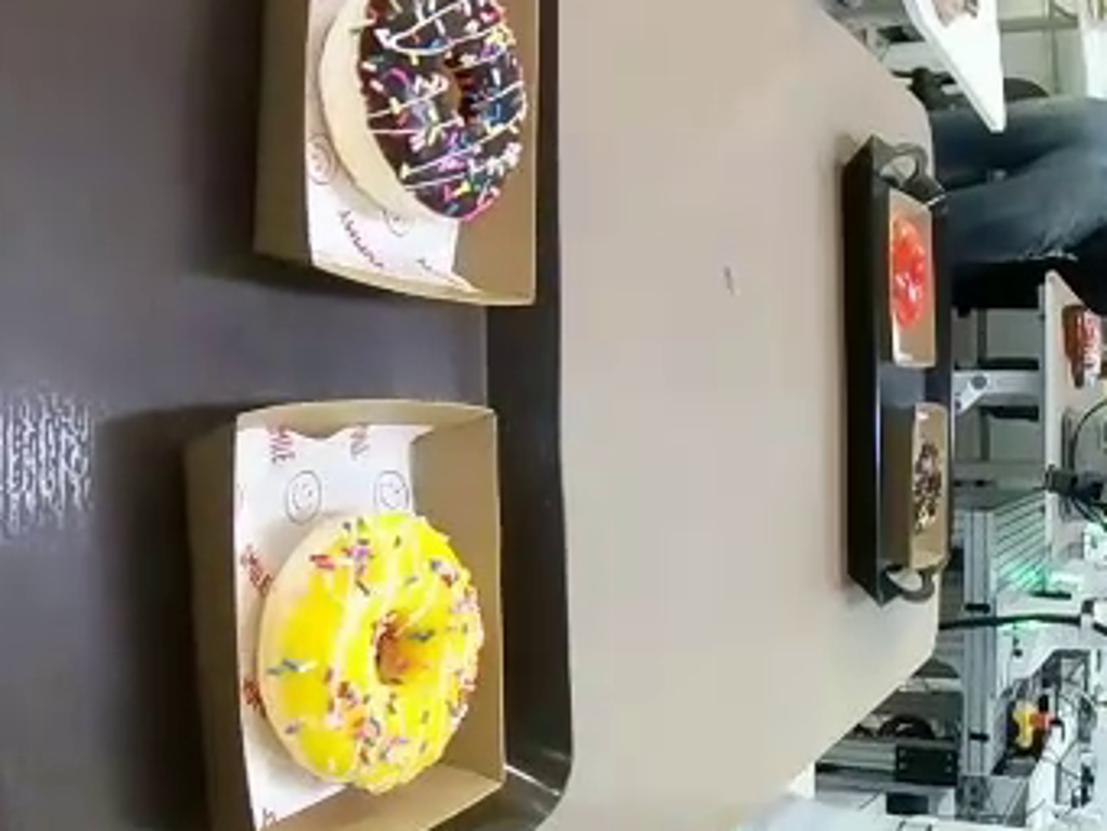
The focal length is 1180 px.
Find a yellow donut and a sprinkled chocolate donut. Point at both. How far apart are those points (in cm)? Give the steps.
Yellow donut: at (368, 650), depth ≈ 36.2 cm
Sprinkled chocolate donut: at (443, 86), depth ≈ 36.8 cm
Difference in the image plane ≈ 19.0 cm
Depth difference = 36.8 - 36.2 = 0.6 cm
Distance = √(difference in the image plane² + depth difference²) = √(19.0² + 0.6²) = 19.0 cm
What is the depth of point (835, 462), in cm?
90.1
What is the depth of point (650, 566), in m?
0.63
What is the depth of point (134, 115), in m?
0.30
